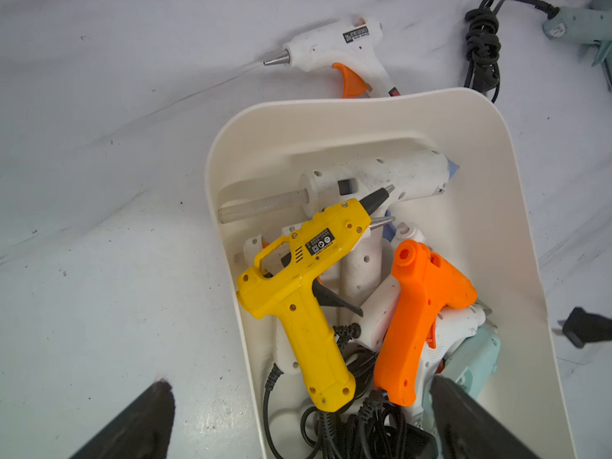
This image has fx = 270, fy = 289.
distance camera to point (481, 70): 0.314 m
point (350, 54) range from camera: 0.262 m
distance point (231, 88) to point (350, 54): 0.115 m
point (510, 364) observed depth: 0.271 m
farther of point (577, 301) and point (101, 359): point (577, 301)
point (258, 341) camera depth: 0.233 m
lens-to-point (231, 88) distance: 0.240 m
